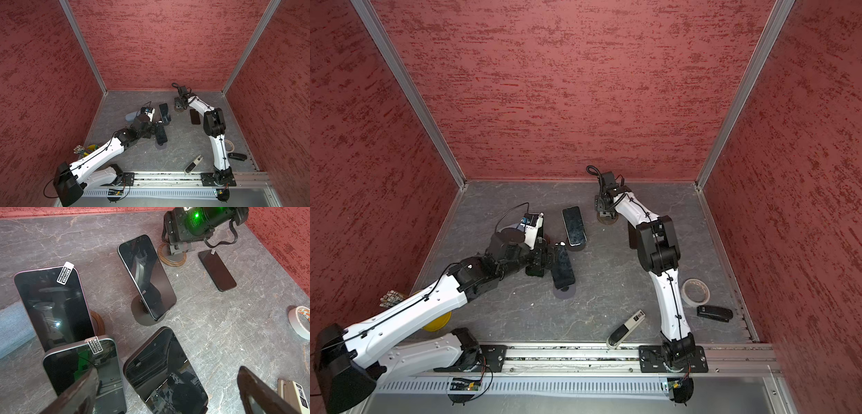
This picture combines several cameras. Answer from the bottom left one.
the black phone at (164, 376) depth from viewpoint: 173 mm
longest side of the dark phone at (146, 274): 144 mm
